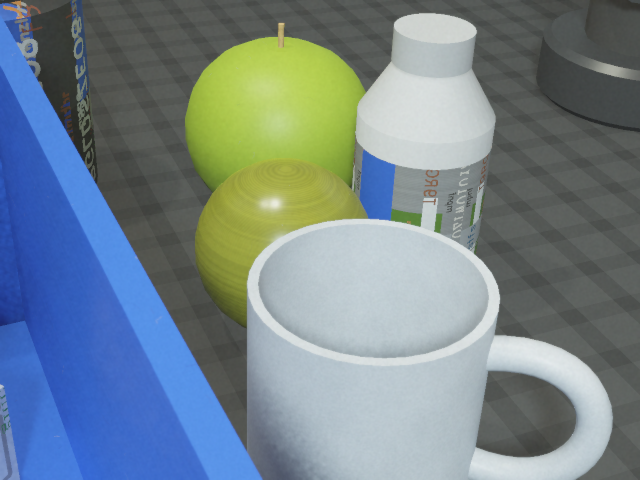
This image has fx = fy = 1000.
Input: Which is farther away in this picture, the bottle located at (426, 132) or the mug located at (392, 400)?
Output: bottle
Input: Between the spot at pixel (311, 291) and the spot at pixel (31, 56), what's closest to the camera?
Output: spot at pixel (311, 291)
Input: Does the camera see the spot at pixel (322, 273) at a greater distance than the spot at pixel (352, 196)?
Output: no
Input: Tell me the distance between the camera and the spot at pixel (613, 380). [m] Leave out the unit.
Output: 0.370
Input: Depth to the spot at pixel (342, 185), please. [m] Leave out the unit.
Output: 0.365
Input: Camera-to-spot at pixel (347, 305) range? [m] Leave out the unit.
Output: 0.326
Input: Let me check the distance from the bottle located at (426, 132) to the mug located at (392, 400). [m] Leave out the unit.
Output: 0.130
